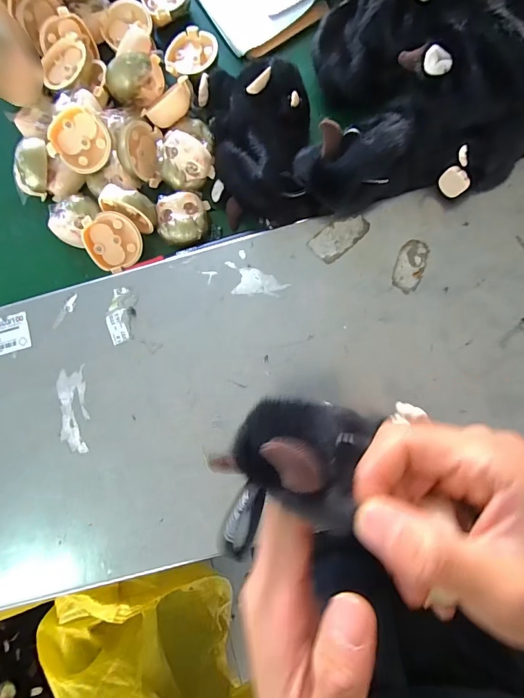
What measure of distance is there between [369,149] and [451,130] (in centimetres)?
6.2

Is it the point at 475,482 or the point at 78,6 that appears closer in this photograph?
the point at 475,482

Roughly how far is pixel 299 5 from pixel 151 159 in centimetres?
19.9

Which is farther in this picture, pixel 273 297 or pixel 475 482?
pixel 273 297

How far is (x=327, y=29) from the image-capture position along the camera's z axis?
32.9cm

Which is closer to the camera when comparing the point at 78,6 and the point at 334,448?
the point at 334,448

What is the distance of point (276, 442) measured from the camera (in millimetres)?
155

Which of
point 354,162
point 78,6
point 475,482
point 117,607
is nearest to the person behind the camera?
point 475,482

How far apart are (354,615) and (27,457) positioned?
281 mm

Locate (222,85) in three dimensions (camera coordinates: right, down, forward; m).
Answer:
(-0.035, -0.233, 0.345)

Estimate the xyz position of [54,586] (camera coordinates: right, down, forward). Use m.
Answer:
(-0.160, 0.183, 0.300)

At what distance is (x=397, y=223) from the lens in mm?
319

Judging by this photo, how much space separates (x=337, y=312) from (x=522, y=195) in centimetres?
17.5

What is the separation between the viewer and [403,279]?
12.28 inches

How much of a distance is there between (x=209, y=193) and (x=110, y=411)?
0.211 m

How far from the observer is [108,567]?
0.305 m

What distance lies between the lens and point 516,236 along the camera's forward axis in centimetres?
30.8

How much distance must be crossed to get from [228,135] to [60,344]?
236 mm

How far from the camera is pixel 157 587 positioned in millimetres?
476

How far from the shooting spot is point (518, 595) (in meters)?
0.142

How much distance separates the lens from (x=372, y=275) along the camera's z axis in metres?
0.315

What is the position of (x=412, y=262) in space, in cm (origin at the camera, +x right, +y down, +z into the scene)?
(12.1, -6.9, 31.3)

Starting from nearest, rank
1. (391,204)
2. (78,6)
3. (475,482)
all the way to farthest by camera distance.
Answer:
(475,482), (391,204), (78,6)
